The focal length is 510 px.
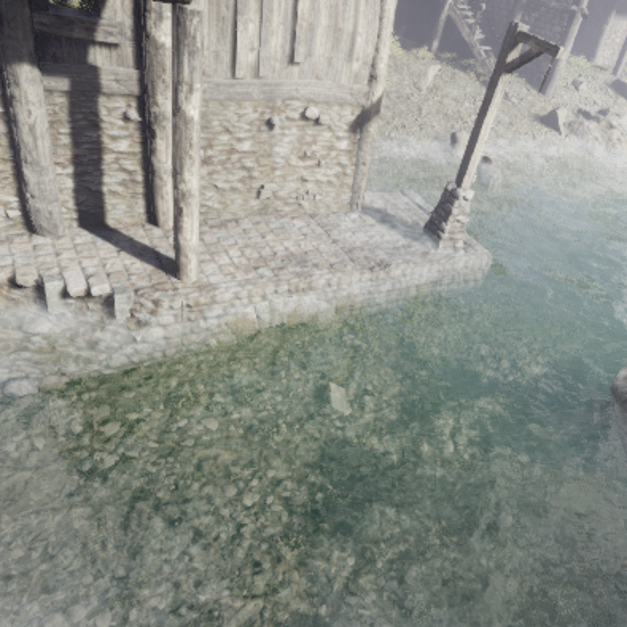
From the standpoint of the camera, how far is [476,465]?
28.8 feet

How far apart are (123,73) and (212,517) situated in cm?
762

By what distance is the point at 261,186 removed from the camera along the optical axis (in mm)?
12130

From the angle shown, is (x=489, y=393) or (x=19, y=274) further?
(x=489, y=393)

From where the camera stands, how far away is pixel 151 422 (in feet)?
28.9

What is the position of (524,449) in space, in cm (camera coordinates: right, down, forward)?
(400, 258, 914)

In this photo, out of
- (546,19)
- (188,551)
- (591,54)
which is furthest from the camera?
(591,54)

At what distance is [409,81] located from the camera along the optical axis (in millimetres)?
21039

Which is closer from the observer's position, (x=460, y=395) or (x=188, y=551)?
(x=188, y=551)

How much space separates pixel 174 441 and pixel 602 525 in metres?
7.28

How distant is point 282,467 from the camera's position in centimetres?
838

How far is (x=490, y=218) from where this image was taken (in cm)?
1571

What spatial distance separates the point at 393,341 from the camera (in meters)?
11.1

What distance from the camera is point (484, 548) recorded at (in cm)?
747

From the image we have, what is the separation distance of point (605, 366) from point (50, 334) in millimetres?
11703

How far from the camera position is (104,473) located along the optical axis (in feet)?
26.3

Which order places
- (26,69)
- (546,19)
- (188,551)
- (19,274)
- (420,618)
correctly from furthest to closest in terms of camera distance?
(546,19) > (19,274) > (26,69) > (188,551) > (420,618)

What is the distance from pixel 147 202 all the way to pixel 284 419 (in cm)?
551

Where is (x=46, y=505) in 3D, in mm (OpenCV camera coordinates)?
(-3662, 2697, 7571)

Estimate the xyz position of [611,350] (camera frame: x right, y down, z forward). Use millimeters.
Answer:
(7448, 940, 11840)

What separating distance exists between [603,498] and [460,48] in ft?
72.7

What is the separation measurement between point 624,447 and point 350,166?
8.94 m

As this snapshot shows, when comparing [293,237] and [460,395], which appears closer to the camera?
[460,395]
